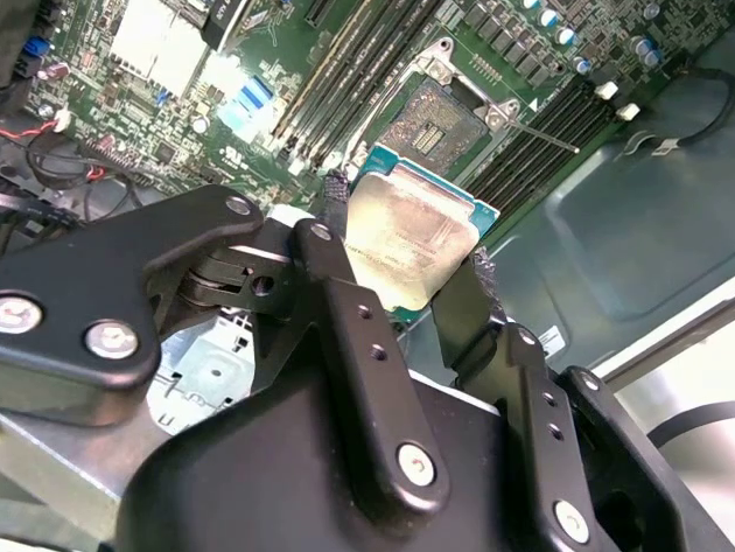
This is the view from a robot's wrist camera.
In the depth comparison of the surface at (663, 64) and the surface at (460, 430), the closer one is the surface at (460, 430).
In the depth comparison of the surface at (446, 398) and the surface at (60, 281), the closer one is the surface at (60, 281).
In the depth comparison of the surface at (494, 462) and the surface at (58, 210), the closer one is the surface at (494, 462).
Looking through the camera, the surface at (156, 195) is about 0.334 metres away.
